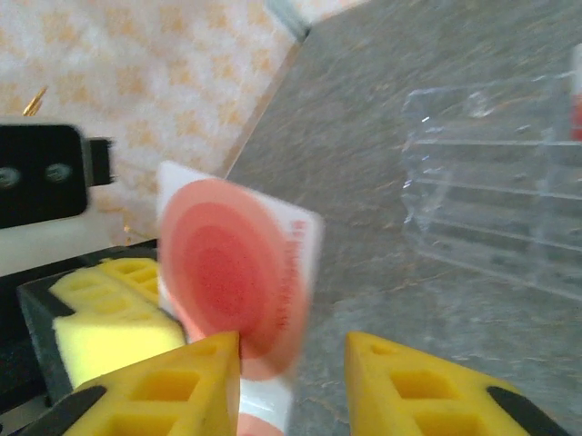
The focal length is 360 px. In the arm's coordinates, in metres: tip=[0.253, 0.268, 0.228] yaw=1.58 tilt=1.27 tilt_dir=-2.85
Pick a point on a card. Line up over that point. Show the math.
Card: at (235, 273)
Going straight down, the gripper lands at: (296, 348)
Error right in the picture: about 0.000 m
Error up in the picture: about 0.012 m
Picture right, in the arm's axes = (cos(yaw), sin(yaw)) = (cos(1.58), sin(1.58)) = (-0.009, 1.000)
Picture up, in the arm's axes = (-sin(yaw), cos(yaw)) = (-1.000, -0.009)
Move = error right * picture right + error up * picture up = 0.000 * (-0.009, 1.000) + 0.012 * (-1.000, -0.009) = (-0.012, 0.000) m
Goal = tip + move = (0.253, 0.268) + (-0.012, 0.000) = (0.241, 0.268) m
Distance to move = sqrt((-0.012)^2 + 0.000^2) = 0.012 m
Already lined up (within 0.02 m)? 0.012 < 0.02, so yes
